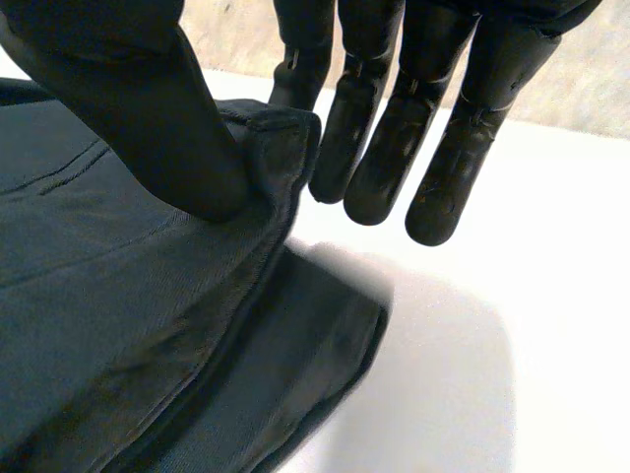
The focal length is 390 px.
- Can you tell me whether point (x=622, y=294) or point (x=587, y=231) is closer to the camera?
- Should be point (x=622, y=294).
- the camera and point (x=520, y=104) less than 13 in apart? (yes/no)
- No.
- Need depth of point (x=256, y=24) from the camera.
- Roughly 23.5 in.
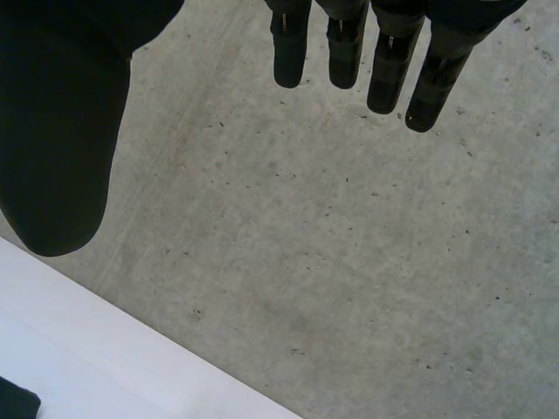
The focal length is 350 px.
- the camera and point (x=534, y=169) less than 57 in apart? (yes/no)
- Yes.
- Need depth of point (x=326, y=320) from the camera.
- Roughly 25.9 in.
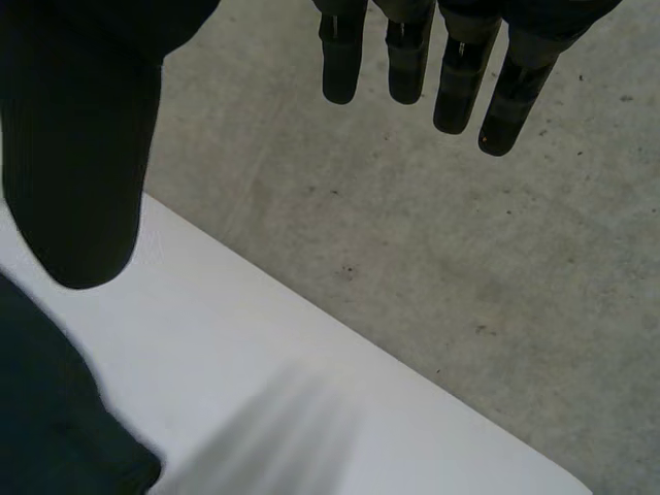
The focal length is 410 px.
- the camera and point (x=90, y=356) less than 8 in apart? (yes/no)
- No.
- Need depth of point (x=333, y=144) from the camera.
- Roughly 23.5 in.
